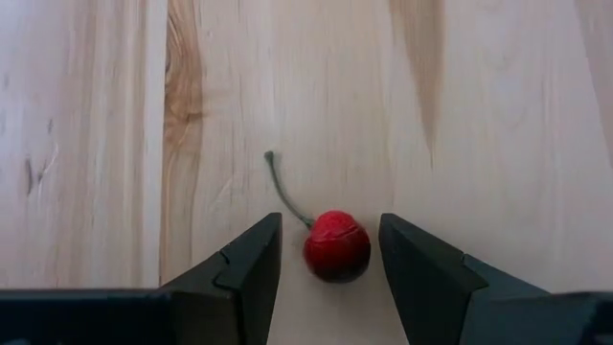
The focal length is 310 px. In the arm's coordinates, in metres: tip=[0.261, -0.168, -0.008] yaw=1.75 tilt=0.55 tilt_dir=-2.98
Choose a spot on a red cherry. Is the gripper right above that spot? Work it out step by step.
Red cherry: at (337, 246)
Where the gripper would land: (337, 229)
Error right in the image ≈ -0.001 m
Error up in the image ≈ -0.006 m
Image right, in the arm's axes = (cos(yaw), sin(yaw)) = (cos(1.75), sin(1.75)) = (-0.178, 0.984)
Image up, in the arm's axes = (-sin(yaw), cos(yaw)) = (-0.984, -0.178)
Move = error right × image right + error up × image up = -0.001 × (-0.178, 0.984) + (-0.006) × (-0.984, -0.178) = (0.006, 0.000) m
Goal = tip + move = (0.261, -0.168) + (0.006, 0.000) = (0.267, -0.168) m
Length of the move = √(0.006² + 0.000²) = 0.006 m
Lined up (within 0.02 m)? 0.006 < 0.02, so yes
